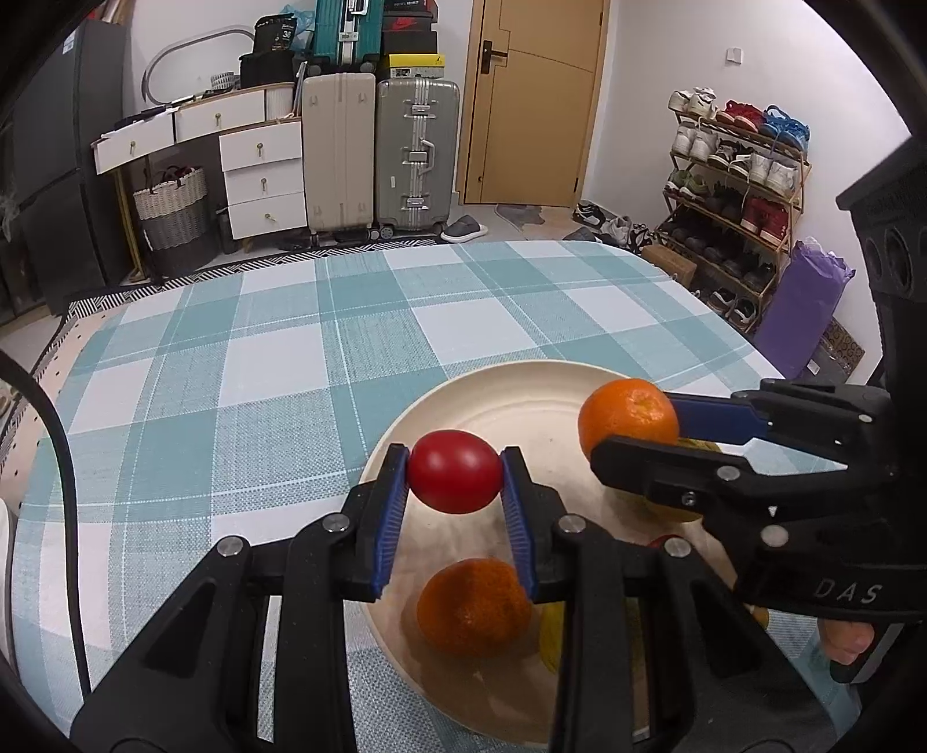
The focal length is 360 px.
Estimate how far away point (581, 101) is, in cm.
190.4
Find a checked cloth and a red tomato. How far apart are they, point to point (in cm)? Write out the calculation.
Checked cloth: pixel (278, 371), depth ≈ 24.3 cm
Red tomato: pixel (453, 471), depth ≈ 11.1 cm
Difference in the image plane ≈ 13.3 cm
Depth difference = 24.3 − 11.1 = 13.2 cm
Straight-line distance = √(difference in the image plane² + depth difference²) = √(13.3² + 13.2²) = 18.7 cm
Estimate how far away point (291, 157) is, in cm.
126.0
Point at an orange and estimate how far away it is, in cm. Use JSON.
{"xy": [474, 607], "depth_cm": 10.6}
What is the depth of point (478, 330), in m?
0.299
